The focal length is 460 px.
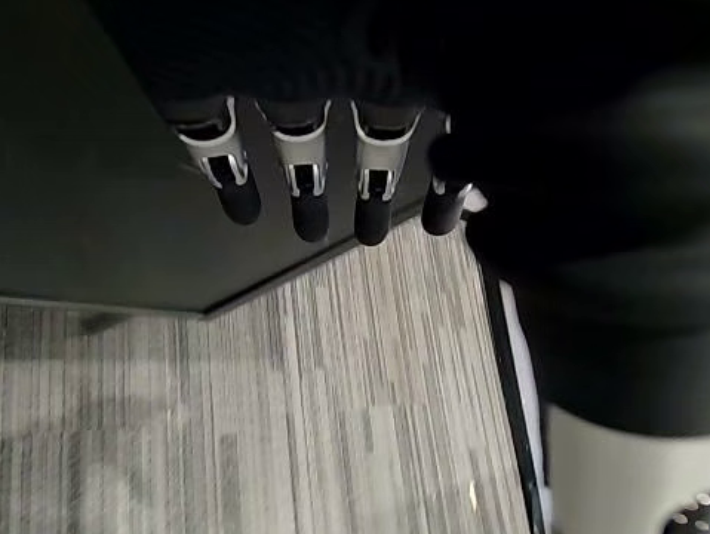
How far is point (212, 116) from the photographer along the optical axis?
105 millimetres

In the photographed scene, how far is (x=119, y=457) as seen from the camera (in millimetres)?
583

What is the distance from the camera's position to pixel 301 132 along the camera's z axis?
136mm

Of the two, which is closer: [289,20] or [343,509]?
[289,20]

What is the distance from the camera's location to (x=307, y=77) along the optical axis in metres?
0.079

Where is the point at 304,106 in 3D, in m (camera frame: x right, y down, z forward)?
(-0.011, -0.035, 0.106)

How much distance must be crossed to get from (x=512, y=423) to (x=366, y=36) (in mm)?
1397

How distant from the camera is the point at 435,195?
0.513 ft

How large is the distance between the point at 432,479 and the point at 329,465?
0.973ft

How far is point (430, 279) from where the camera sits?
1.246 m

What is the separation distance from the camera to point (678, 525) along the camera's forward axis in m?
0.077

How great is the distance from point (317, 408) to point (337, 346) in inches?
5.32

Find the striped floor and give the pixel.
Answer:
(239, 484)

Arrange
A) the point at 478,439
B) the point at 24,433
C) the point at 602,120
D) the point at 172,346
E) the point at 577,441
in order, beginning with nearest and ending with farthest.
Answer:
the point at 602,120, the point at 577,441, the point at 24,433, the point at 172,346, the point at 478,439

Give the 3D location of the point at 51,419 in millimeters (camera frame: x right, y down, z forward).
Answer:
(-366, 183, 543)

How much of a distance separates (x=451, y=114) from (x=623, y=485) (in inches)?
2.68

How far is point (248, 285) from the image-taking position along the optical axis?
0.546m

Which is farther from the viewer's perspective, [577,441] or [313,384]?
[313,384]
